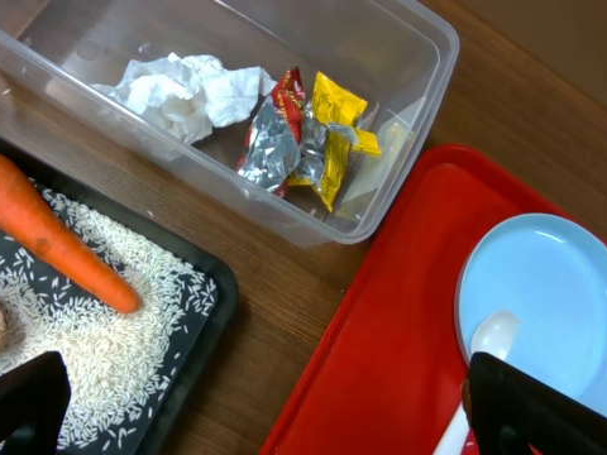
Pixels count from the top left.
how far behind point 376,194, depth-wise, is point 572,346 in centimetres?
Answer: approx. 12.2 cm
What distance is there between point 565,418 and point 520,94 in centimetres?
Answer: approx. 44.4 cm
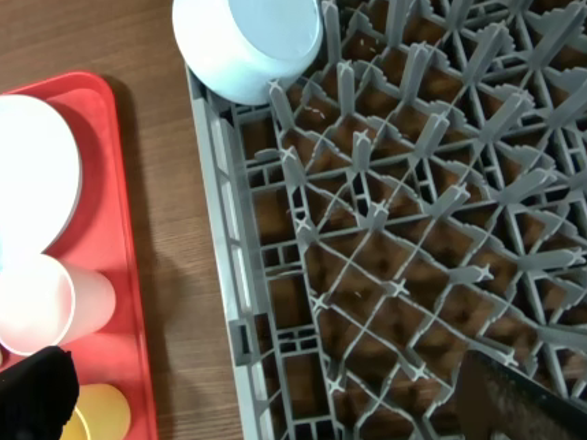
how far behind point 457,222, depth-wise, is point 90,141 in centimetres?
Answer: approx. 7.3 cm
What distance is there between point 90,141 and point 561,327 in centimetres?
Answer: approx. 44.3 cm
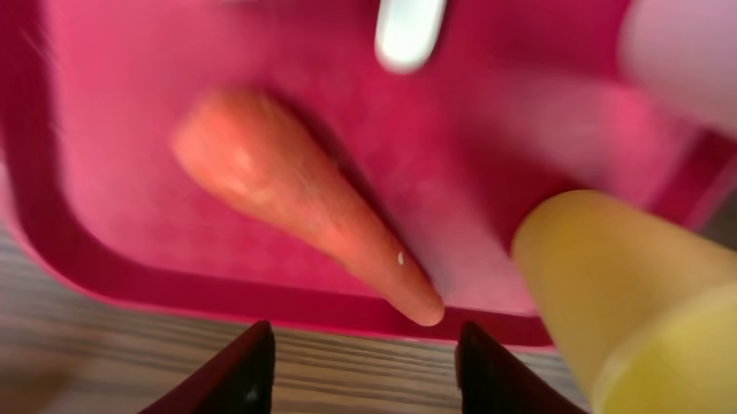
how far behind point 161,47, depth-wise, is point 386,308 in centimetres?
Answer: approx. 6.4 cm
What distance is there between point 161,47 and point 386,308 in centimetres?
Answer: approx. 15.5 cm
